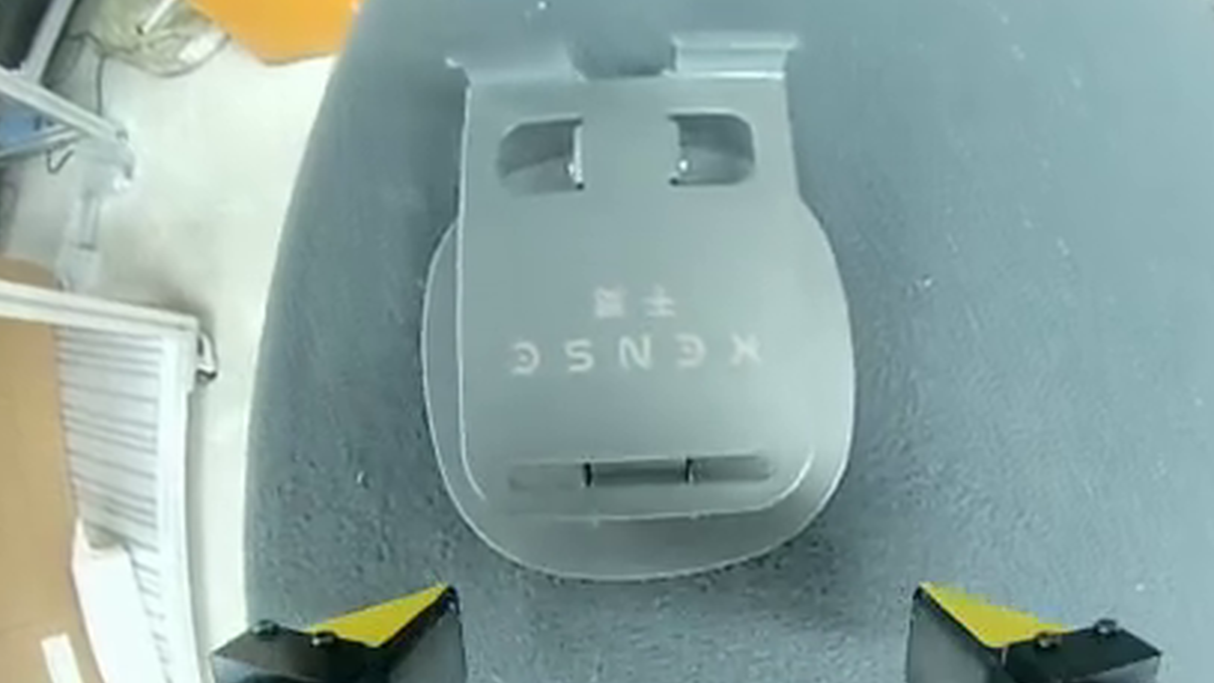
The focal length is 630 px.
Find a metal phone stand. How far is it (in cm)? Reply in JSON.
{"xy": [636, 377], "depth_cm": 10.2}
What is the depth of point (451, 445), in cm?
12.0
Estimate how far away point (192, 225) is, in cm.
86.3
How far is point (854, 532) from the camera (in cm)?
12.4
